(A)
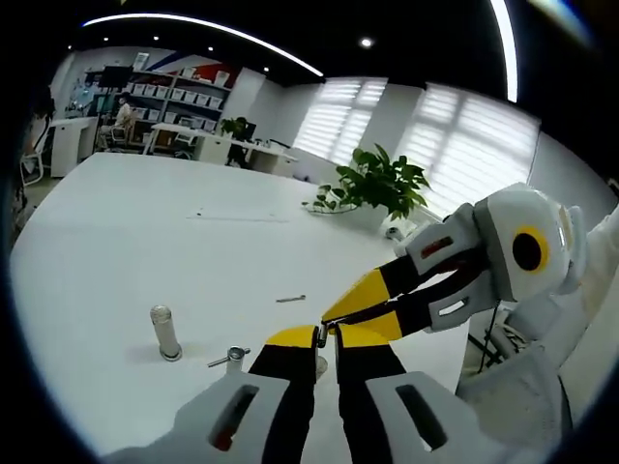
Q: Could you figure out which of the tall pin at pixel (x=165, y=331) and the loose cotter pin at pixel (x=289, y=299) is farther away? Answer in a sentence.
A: The loose cotter pin is the more distant one.
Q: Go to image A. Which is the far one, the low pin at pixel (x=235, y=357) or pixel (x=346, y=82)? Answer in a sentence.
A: That would be pixel (x=346, y=82).
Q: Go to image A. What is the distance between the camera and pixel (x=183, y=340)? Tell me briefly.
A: 0.16 m.
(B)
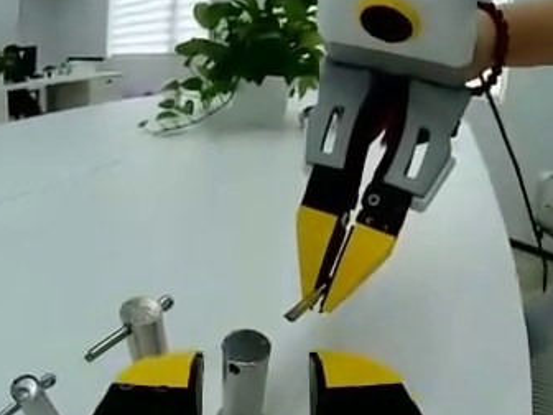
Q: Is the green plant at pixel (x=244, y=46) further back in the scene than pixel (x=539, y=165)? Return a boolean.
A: false
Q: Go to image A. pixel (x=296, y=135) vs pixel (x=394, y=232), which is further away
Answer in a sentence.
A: Pixel (x=296, y=135) is the more distant one.
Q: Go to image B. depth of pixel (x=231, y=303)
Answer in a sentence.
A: Pixel (x=231, y=303) sits about 0.25 m away.
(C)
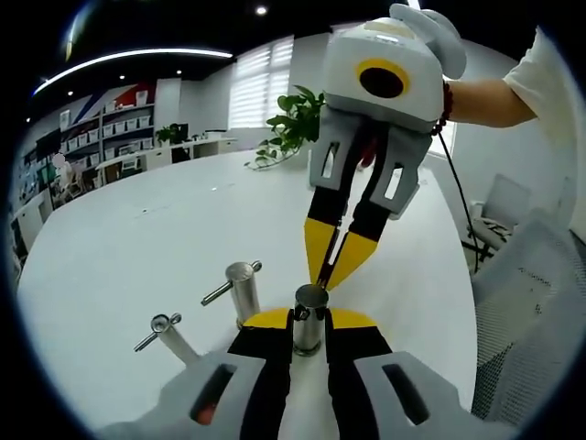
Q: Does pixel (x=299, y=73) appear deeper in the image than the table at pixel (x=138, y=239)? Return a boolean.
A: true
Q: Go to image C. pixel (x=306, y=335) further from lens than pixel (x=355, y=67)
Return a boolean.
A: true
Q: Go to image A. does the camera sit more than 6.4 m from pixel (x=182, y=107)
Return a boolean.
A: false
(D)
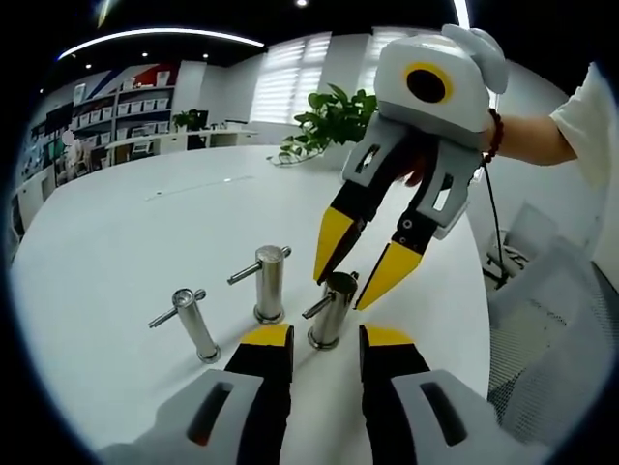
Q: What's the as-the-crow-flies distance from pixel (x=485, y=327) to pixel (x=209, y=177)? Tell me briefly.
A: ~0.62 m
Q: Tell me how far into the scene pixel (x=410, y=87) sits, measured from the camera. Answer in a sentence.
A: That's 0.08 m.
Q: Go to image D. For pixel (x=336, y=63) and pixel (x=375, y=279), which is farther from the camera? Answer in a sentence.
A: Pixel (x=336, y=63) is deeper.
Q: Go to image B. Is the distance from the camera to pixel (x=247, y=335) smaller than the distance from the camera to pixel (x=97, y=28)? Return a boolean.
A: true
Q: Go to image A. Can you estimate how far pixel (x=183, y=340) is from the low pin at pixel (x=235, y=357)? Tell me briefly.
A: Close to 0.09 m.
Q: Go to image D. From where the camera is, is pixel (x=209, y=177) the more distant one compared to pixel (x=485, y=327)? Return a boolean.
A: true
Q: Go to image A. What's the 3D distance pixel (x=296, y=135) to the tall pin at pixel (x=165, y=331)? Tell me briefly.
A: About 4.70 m, straight-line.
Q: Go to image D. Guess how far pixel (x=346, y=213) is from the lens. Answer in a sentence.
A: Its depth is about 0.13 m.
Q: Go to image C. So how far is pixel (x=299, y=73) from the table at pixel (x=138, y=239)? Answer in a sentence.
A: I get 3.18 m.
